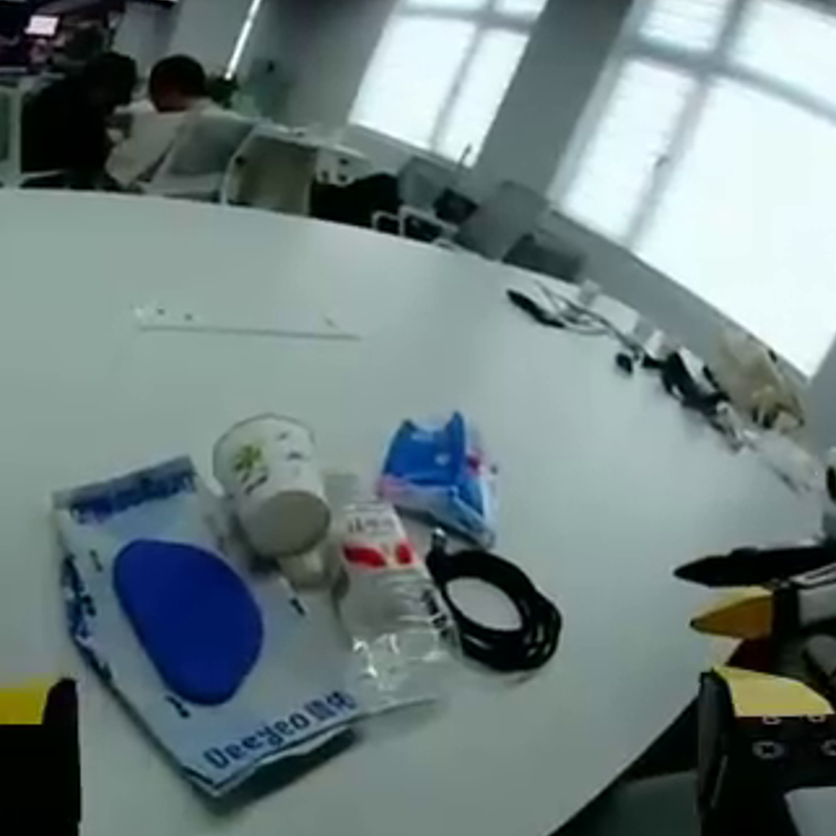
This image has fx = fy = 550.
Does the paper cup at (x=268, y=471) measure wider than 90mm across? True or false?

false

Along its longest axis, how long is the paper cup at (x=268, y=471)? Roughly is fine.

In the real world, the longest dimension of the paper cup at (x=268, y=471) is about 96mm.

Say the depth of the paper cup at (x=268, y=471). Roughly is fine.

The estimated depth of the paper cup at (x=268, y=471) from the camera is 331mm.

